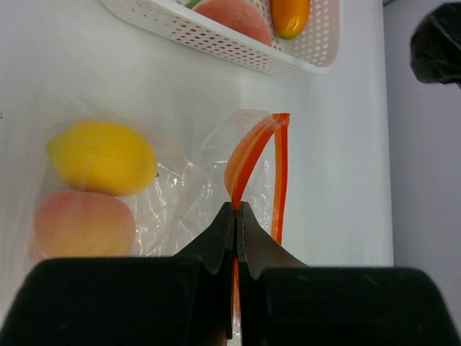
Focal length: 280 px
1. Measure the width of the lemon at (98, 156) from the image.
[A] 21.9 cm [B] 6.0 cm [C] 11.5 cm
B
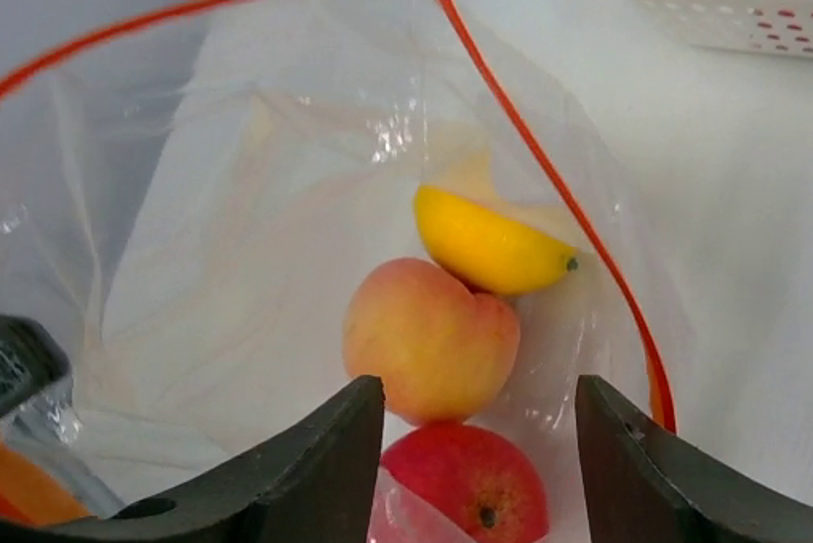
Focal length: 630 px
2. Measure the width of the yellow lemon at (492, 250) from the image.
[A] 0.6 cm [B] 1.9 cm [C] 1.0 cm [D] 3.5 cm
D
